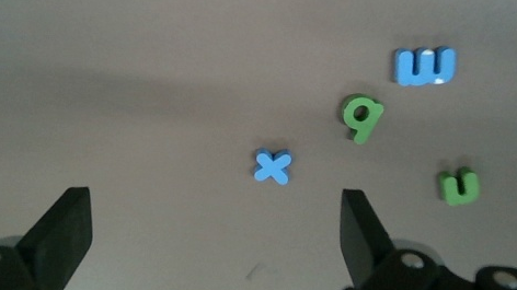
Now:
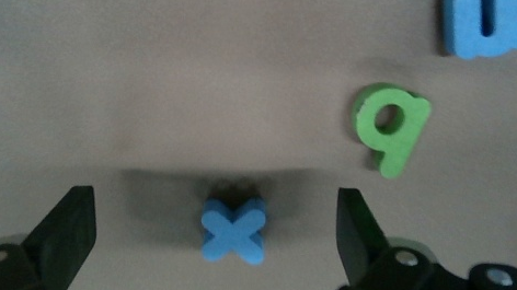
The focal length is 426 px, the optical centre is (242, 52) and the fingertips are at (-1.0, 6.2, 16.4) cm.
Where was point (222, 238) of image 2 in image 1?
[267, 169]
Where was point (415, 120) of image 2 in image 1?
[375, 115]
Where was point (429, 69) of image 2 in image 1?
[385, 88]
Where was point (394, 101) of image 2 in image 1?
[364, 104]
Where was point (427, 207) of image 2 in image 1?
[379, 162]
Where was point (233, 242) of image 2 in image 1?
[272, 172]
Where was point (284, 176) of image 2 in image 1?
[302, 139]
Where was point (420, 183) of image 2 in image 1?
[375, 149]
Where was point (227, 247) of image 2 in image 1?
[268, 174]
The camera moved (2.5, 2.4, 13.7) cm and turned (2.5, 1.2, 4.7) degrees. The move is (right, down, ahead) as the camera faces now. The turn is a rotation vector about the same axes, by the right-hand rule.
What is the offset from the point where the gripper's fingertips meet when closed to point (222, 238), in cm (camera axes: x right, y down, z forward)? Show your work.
Match in image 1: (267, 169)
Lens distortion: small
Without the rotation = (267, 169) rotated by (-2.5, -1.2, -4.7) degrees = (269, 187)
Parallax in y = 187 - 238 = -51 px
Pixels from centre = 187 - 52 = 135 px
Depth = (focal length * move down - pixels from centre * move ahead) / parallax = (426 * 2.4 - 135 * 13.7) / (-51) = (1022.4 - 1849.5) / (-51) = -827.1 / (-51) = 16.2 cm
Right of the camera = (x - centre x) * depth / focal length = (222 - 242) * 16.2 / 426 = -0.8 cm
Down from the camera = (y - centre y) * depth / focal length = (238 - 52) * 16.2 / 426 = 7.1 cm
From the fingertips = (right, down, depth) - fingertips = (-0.8, 7.1, 16.2) - (-1.0, 6.2, 16.4) = (0.2, 0.9, -0.2) cm
Between the fingers? yes
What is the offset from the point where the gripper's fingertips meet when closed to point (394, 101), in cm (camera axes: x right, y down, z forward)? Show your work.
Match in image 1: (364, 104)
Lens distortion: small, but there's too little parallax to triangulate reliably
Estimated depth ≈ 14.8 cm
Right of the camera = (x - centre x) * depth / focal length = (394 - 242) * 14.8 / 426 = 5.3 cm
Down from the camera = (y - centre y) * depth / focal length = (101 - 52) * 14.8 / 426 = 1.7 cm
From the fingertips = (right, down, depth) - fingertips = (5.3, 1.7, 14.8) - (-1.0, 6.2, 16.4) = (6.3, -4.5, -1.6) cm
Between the fingers? no
